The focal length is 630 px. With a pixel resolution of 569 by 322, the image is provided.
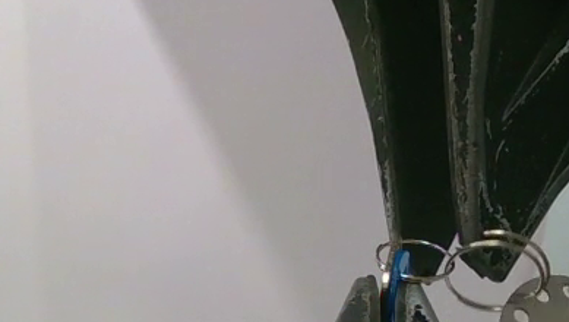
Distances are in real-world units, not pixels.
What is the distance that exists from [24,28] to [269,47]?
286 millimetres

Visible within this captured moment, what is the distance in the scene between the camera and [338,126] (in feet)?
2.789

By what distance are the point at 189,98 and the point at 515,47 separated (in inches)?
27.10

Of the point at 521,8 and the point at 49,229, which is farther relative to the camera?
the point at 49,229

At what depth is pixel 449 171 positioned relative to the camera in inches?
6.14

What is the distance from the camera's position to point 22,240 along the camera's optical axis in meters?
0.717

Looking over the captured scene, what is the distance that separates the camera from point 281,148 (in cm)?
82.1

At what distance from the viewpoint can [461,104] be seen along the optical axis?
14.4 centimetres

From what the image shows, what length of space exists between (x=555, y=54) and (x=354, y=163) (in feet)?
2.243

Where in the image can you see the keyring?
(495, 271)

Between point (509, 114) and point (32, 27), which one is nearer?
point (509, 114)

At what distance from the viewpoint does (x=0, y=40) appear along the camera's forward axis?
791mm

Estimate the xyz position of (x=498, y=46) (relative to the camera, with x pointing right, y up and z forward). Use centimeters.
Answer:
(5.2, 2.8, 15.0)

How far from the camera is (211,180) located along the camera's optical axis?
786mm

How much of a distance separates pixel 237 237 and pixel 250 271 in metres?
0.044

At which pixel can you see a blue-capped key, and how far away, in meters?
[391,303], 0.122 meters

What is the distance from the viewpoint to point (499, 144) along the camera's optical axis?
0.148 metres

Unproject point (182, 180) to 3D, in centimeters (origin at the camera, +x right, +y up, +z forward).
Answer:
(-11.7, -2.5, 77.8)
